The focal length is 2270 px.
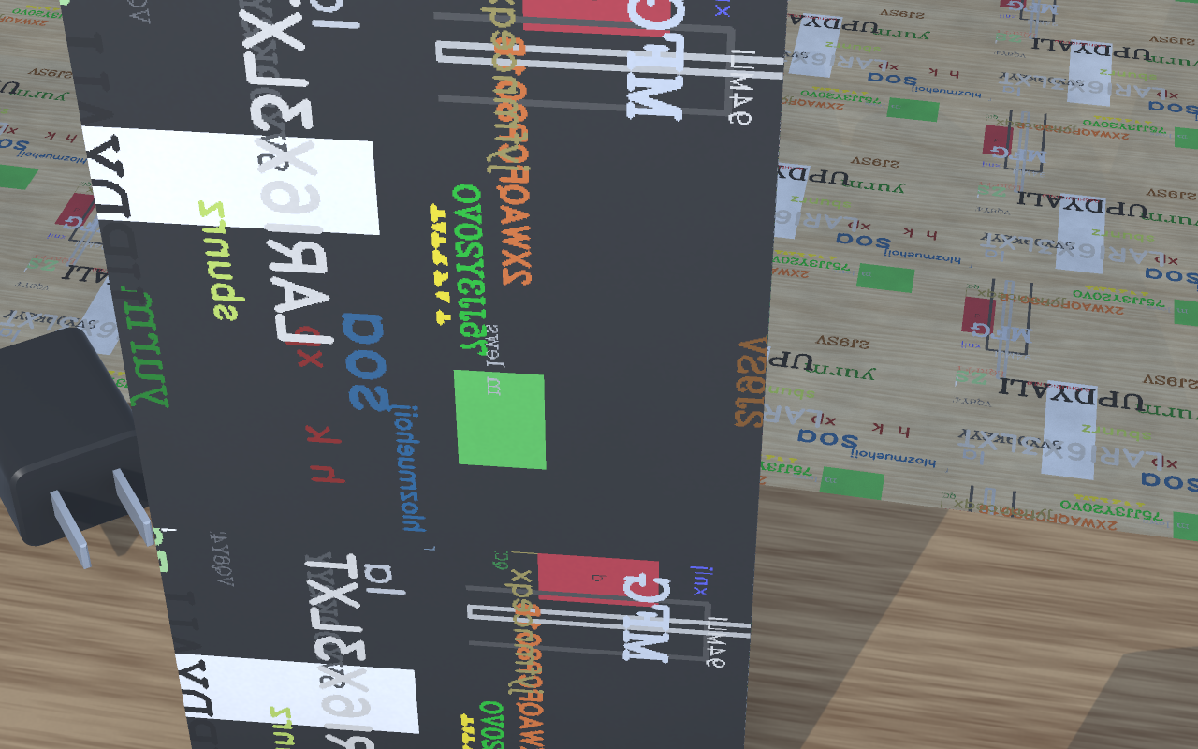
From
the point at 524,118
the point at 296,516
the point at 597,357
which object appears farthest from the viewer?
the point at 296,516

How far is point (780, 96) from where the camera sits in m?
0.292

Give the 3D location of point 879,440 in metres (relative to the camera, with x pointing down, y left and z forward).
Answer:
(0.049, -0.207, 1.674)

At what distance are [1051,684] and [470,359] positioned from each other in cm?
15.1

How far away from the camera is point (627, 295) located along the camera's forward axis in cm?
31.5

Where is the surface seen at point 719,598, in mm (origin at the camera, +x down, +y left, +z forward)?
(35, -19, 352)

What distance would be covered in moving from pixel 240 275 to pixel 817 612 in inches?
6.22

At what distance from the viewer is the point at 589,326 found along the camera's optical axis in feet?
1.048

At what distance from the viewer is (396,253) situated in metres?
0.314

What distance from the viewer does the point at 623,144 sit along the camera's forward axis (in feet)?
0.982

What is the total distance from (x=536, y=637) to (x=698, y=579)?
0.097 feet

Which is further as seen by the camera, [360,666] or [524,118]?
[360,666]

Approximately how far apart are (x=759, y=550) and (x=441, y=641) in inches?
3.96

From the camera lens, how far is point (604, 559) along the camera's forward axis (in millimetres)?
349

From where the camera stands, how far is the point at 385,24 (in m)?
0.291

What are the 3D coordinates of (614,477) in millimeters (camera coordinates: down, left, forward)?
(15, -2, 337)

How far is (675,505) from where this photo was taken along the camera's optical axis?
1.115 ft

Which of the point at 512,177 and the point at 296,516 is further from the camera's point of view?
the point at 296,516

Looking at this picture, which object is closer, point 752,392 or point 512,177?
point 512,177

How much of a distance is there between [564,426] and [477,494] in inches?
0.78

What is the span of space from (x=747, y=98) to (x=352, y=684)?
13.2 centimetres

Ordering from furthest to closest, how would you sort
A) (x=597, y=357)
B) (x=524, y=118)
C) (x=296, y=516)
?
(x=296, y=516), (x=597, y=357), (x=524, y=118)

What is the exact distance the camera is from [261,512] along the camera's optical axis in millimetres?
349
